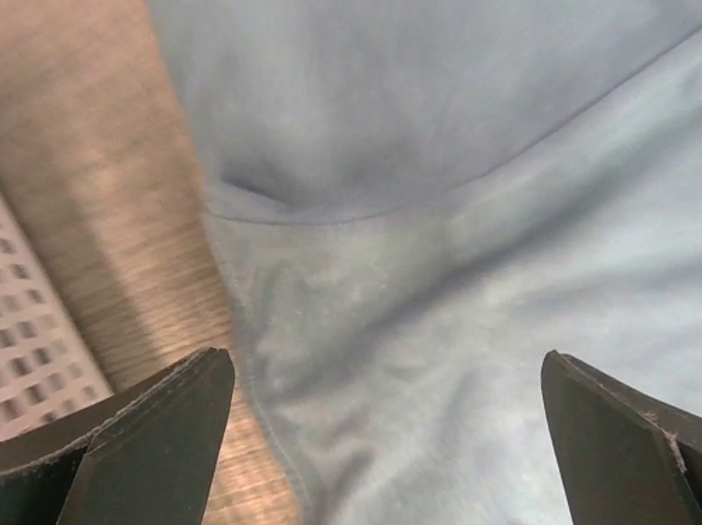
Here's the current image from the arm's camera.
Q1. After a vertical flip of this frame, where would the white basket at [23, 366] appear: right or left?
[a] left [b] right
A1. [a]

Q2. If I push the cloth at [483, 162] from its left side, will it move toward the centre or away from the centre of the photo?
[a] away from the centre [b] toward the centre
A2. [a]

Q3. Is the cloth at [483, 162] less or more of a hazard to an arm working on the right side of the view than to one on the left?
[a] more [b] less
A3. [a]

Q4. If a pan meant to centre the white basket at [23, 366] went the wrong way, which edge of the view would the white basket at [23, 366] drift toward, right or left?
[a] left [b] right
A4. [a]

